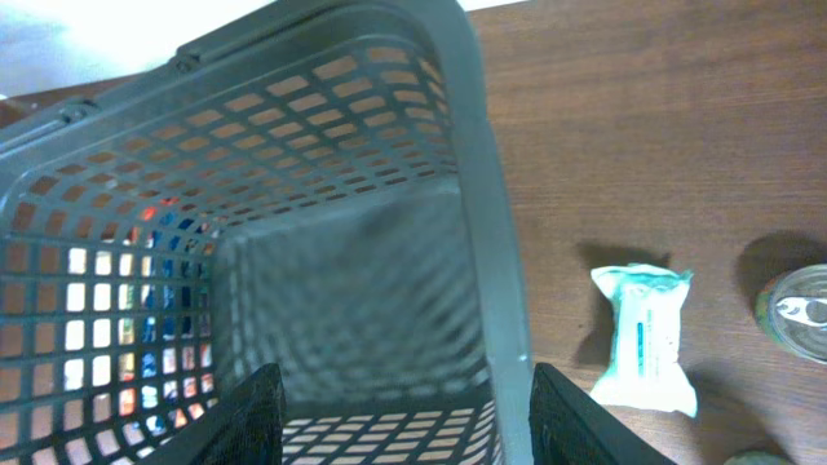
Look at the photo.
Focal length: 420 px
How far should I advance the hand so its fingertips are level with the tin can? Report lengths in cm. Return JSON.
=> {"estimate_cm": 20.2}
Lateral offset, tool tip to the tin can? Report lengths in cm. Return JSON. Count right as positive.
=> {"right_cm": 29.6}
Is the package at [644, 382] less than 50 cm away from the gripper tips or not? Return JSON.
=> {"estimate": true}
